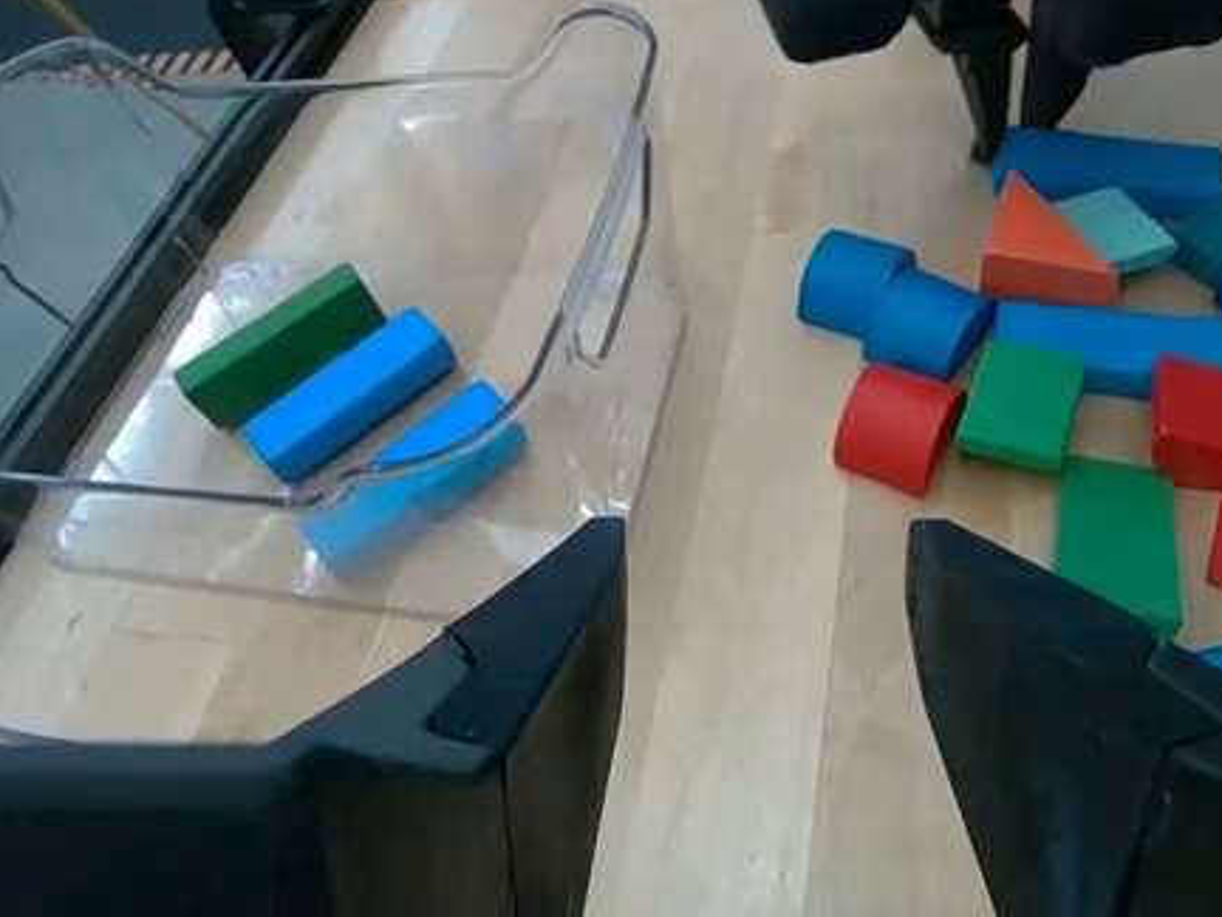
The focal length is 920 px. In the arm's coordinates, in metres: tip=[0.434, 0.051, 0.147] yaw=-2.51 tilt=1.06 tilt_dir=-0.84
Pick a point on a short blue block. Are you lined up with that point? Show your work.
Short blue block: at (371, 380)
Going straight down, the gripper lands at: (831, 878)
Error right in the picture ≈ -0.141 m
Error up in the picture ≈ 0.160 m
Picture right, in the arm's axes = (cos(yaw), sin(yaw)) = (cos(-2.51), sin(-2.51)) = (-0.807, -0.590)
Picture up, in the arm's axes = (-sin(yaw), cos(yaw)) = (0.590, -0.807)
Move = error right × picture right + error up × picture up = -0.141 × (-0.807, -0.590) + 0.160 × (0.590, -0.807) = (0.208, -0.046) m
Target = tip + move = (0.434, 0.051) + (0.208, -0.046) = (0.642, 0.005) m
Distance to move = √(0.208² + (-0.046)²) = 0.213 m
Lined up (within 0.02 m)? 0.213 ≥ 0.02, so no
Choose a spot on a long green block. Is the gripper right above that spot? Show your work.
Long green block: at (258, 363)
Going straight down, the gripper lands at: (831, 878)
Error right in the picture ≈ -0.187 m
Error up in the picture ≈ 0.173 m
Picture right, in the arm's axes = (cos(yaw), sin(yaw)) = (cos(-2.51), sin(-2.51)) = (-0.807, -0.590)
Picture up, in the arm's axes = (-sin(yaw), cos(yaw)) = (0.590, -0.807)
Move = error right × picture right + error up × picture up = -0.187 × (-0.807, -0.590) + 0.173 × (0.590, -0.807) = (0.253, -0.029) m
Target = tip + move = (0.434, 0.051) + (0.253, -0.029) = (0.687, 0.022) m
Distance to move = √(0.253² + (-0.029)²) = 0.255 m
Lined up (within 0.02 m)? 0.255 ≥ 0.02, so no
